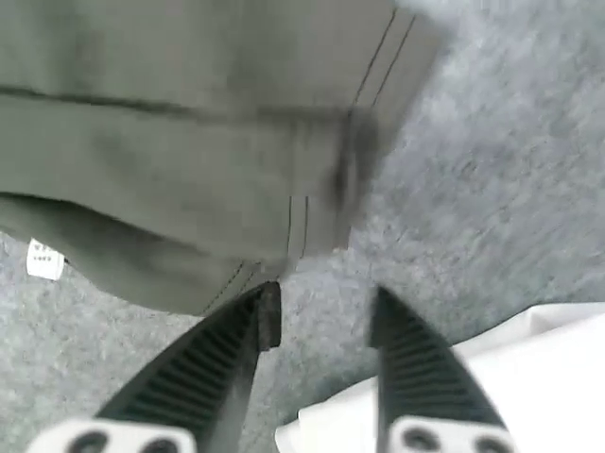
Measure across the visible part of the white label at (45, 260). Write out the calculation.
Physical span ≈ 1.5 cm
Edge pixels: (27, 255), (63, 265)
Span in pixels = √((63 − 27)² + (265 − 255)²) = 37 px
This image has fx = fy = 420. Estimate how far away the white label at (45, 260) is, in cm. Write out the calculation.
Depth = focal length × physical span ÷ span in pixels = 420 × 1.5 ÷ 37 = 17.0 cm
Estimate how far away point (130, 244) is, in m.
0.174
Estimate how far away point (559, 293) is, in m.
0.205
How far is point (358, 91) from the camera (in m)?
0.168
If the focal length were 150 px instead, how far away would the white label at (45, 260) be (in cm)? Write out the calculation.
Depth = focal length × physical span ÷ span in pixels = 150 × 1.5 ÷ 37 = 6.1 cm
